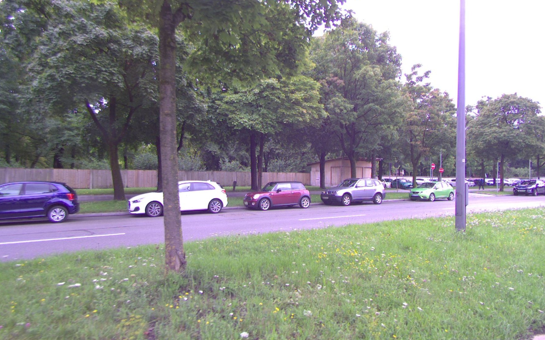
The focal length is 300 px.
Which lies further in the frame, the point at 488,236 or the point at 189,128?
the point at 189,128

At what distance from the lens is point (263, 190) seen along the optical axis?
15.2 meters

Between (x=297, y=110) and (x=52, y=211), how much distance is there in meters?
11.6

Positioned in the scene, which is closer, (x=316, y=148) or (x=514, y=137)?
(x=316, y=148)

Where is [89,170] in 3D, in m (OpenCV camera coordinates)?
(-17.79, 0.09, 29.42)

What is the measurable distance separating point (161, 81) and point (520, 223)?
8.90m

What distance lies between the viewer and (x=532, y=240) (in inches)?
233

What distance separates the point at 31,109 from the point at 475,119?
135ft

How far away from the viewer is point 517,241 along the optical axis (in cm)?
589

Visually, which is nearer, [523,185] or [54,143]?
[523,185]

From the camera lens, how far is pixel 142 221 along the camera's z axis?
10.4m

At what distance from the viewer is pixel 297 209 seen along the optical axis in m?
14.2

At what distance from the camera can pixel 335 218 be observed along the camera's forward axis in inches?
428

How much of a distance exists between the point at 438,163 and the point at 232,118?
36.2m

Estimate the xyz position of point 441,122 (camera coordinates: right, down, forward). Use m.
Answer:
(15.06, -4.10, 27.18)

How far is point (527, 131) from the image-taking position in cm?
3578

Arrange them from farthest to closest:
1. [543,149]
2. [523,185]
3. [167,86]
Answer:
[543,149] > [523,185] > [167,86]

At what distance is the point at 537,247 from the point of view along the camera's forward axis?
551cm

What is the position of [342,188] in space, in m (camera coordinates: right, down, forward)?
(4.14, 1.07, 18.02)

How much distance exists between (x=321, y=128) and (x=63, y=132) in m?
24.9

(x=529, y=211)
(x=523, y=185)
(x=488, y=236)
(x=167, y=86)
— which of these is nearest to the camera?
(x=167, y=86)

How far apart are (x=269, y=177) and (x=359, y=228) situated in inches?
1320

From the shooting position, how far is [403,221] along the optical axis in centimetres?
828
